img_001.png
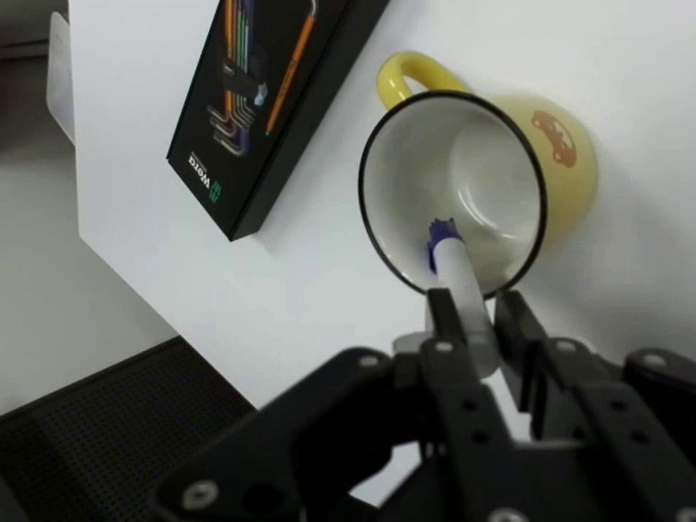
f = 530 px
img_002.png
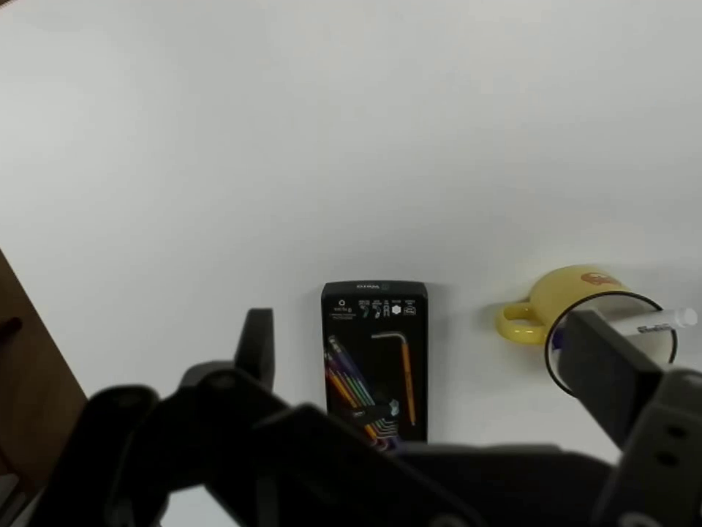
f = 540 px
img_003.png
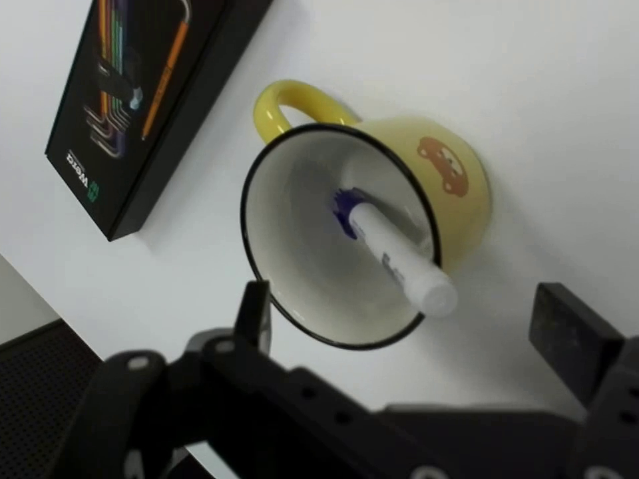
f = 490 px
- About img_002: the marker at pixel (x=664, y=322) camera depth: 40 centimeters
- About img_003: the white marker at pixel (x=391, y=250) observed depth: 18 centimeters
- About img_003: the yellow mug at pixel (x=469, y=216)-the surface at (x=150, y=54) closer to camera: the yellow mug at pixel (x=469, y=216)
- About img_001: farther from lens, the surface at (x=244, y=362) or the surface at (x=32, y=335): the surface at (x=32, y=335)
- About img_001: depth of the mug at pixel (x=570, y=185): 23 centimeters
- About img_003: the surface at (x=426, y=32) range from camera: 24 centimeters
